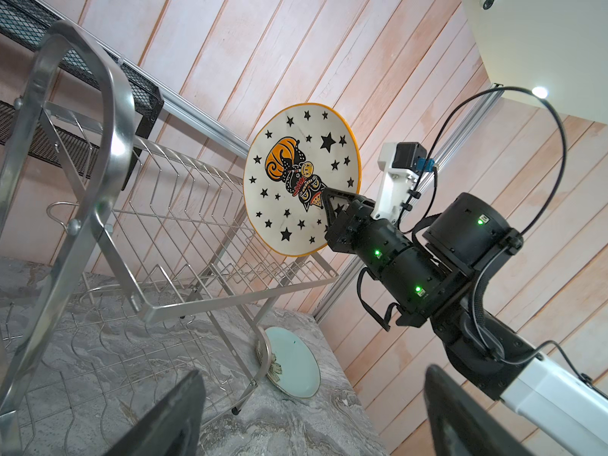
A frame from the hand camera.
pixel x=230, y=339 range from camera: 61.2 centimeters
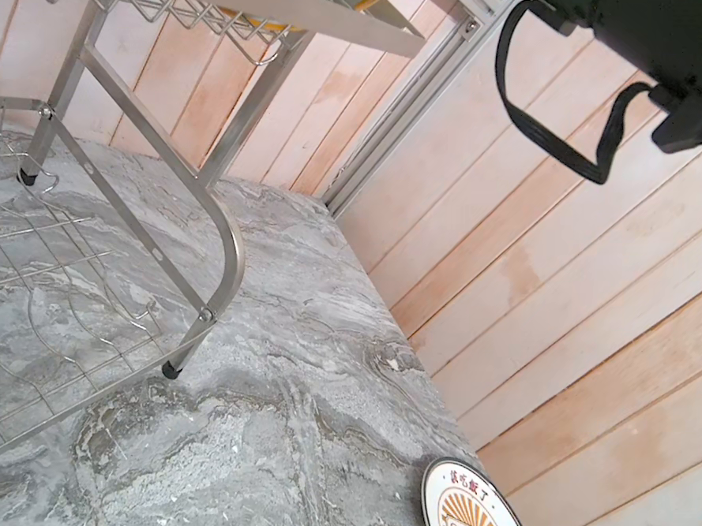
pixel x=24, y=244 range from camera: 43.4 centimeters
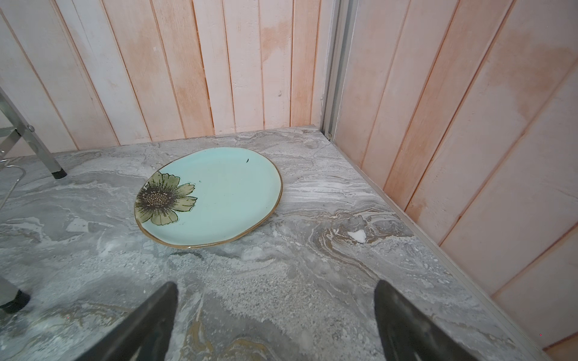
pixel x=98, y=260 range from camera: 22.8 centimeters
